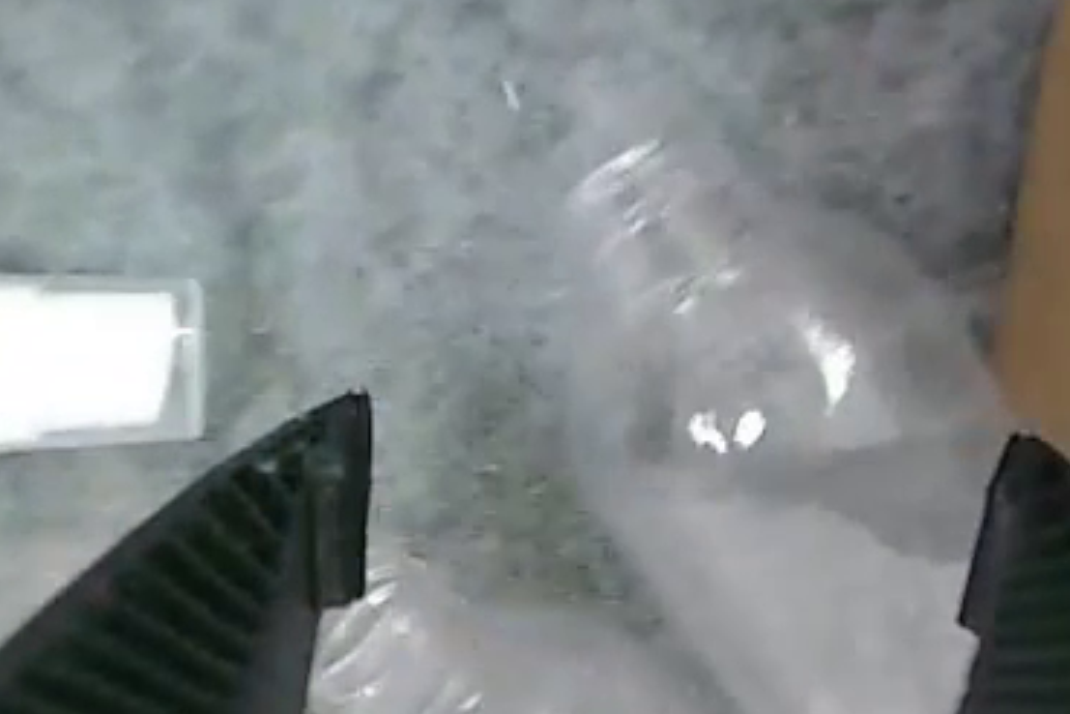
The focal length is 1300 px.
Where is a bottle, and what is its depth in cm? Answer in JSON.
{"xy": [790, 428], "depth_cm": 16.9}
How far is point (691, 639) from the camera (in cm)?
18.0
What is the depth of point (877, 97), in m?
0.155
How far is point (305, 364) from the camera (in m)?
0.158
